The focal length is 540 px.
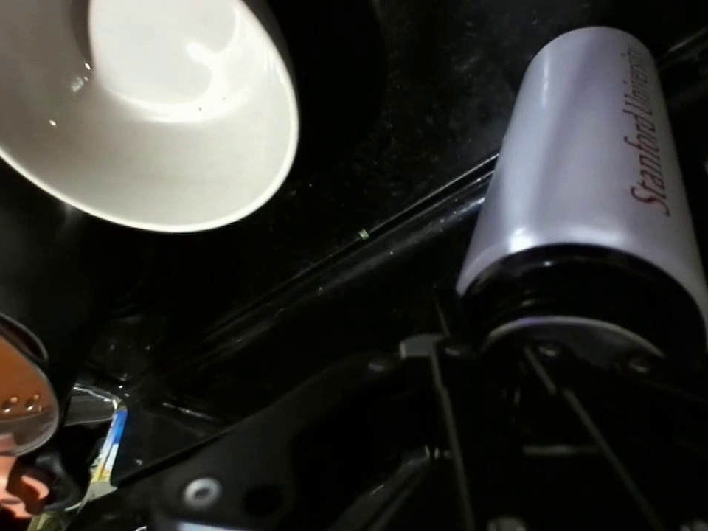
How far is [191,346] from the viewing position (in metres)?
0.53

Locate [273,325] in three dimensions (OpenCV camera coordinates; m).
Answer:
(-0.070, 0.053, 0.475)

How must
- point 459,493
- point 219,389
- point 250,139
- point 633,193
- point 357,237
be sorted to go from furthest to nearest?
point 219,389 → point 357,237 → point 250,139 → point 633,193 → point 459,493

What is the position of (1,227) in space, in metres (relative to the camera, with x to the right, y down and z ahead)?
(-0.178, -0.019, 0.281)

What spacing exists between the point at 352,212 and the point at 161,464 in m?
0.30

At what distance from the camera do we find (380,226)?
0.41m

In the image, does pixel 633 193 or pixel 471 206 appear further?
pixel 471 206

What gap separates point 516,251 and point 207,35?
0.745 ft

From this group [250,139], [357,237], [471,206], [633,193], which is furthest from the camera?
[357,237]

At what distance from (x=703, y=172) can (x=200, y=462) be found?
28.4 centimetres

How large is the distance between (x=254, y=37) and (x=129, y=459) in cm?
45.2

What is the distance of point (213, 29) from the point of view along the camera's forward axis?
29.6 centimetres

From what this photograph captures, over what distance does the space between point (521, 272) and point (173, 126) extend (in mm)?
254

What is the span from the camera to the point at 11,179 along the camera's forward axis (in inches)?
11.66

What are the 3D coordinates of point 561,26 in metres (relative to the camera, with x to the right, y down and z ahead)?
(0.113, -0.129, 0.290)

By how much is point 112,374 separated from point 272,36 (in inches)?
18.43

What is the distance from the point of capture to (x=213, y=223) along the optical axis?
302 mm

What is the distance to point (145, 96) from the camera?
32.5cm

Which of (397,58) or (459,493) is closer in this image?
(459,493)

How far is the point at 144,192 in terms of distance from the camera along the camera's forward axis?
12.10 inches

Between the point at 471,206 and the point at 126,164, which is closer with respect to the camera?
the point at 126,164

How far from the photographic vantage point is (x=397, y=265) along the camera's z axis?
403 mm

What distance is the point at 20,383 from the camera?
0.41m
